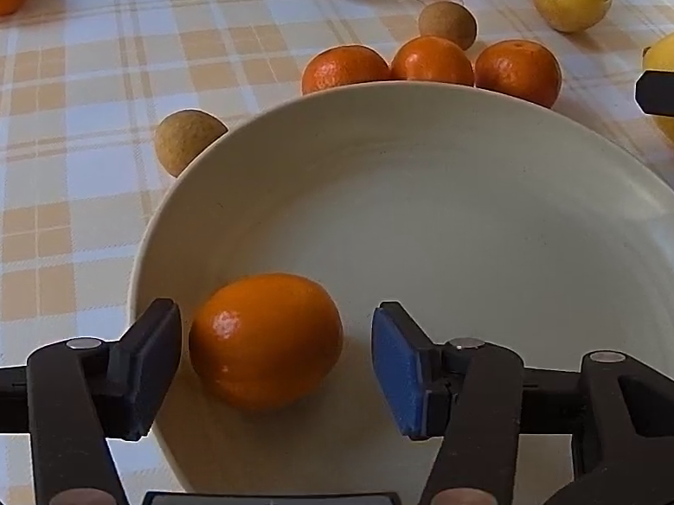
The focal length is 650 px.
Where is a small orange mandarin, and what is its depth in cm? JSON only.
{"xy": [339, 66], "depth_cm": 24.9}
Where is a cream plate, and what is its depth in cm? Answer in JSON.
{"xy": [469, 206], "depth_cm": 23.0}
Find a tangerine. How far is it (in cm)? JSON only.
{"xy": [426, 58], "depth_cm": 25.6}
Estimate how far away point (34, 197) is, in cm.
22.8
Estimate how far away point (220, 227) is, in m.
0.202
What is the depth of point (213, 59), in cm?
29.8
